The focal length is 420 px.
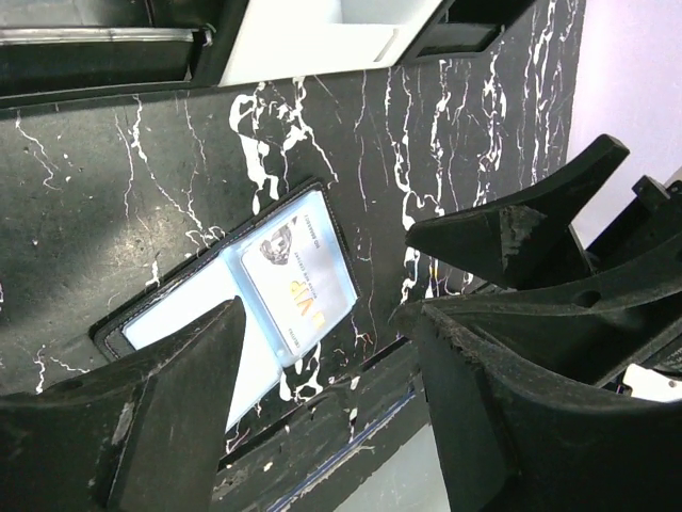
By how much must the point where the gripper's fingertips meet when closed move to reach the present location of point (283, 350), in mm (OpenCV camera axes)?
(-30, 40, 120)

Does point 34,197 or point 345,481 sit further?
point 345,481

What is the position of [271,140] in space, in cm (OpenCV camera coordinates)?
(-3.6, -6.8, 24.1)

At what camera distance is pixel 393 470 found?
0.431 meters

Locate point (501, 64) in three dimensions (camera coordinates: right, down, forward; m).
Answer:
(0.166, -0.192, 0.410)

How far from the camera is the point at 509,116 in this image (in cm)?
44.5

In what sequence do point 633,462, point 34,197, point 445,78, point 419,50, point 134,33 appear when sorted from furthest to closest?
point 445,78
point 419,50
point 34,197
point 134,33
point 633,462

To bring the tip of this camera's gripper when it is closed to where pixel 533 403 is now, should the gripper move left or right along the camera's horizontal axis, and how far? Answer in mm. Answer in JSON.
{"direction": "right", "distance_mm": 32}

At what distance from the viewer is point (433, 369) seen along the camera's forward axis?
122mm

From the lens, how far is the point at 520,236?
23.7cm

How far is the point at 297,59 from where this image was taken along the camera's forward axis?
0.200 m

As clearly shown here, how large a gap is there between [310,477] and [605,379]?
25.2cm

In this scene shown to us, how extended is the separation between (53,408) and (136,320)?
0.529 feet

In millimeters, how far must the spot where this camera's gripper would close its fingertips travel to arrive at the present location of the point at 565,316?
95

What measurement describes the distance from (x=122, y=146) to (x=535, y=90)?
0.460 metres

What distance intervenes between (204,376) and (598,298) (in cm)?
13.9

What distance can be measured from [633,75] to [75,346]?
687 millimetres

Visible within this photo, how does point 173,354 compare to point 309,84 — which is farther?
point 309,84

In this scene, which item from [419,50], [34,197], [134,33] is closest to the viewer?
[134,33]

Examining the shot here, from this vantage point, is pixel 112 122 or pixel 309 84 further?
pixel 309 84

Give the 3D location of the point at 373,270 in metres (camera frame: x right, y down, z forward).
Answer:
(0.032, 0.009, 0.335)

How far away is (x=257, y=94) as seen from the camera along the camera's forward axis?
22.9cm

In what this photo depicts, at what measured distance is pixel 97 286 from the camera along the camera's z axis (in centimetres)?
19.2

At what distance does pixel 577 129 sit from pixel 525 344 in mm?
558

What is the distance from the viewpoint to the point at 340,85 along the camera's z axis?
0.269 metres

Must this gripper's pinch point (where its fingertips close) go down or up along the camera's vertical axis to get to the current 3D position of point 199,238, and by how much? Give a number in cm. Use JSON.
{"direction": "up", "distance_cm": 3.0}

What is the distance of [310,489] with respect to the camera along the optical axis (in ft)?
1.088
